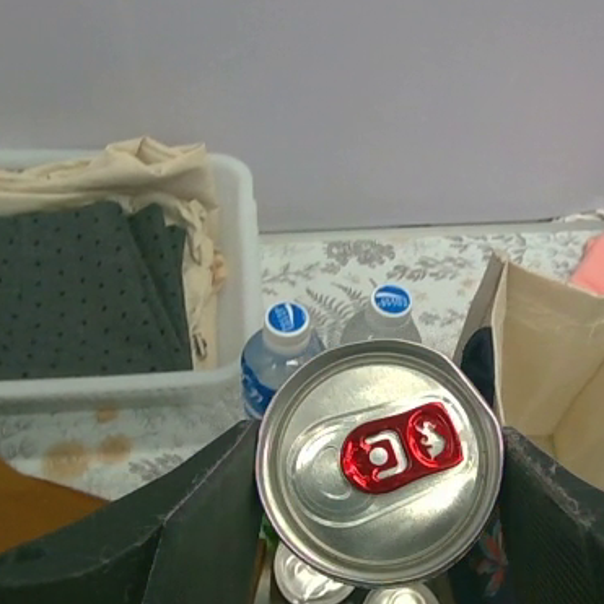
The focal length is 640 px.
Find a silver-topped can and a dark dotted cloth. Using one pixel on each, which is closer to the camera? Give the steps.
Silver-topped can: pixel (380, 442), depth: about 13.0 cm
Dark dotted cloth: pixel (67, 292), depth: about 57.4 cm
Depths: 13.0 < 57.4
Answer: silver-topped can
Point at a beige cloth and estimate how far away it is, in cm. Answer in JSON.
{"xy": [137, 173], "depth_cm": 59.0}
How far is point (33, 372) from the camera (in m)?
0.524
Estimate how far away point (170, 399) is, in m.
0.577
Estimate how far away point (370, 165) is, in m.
0.697
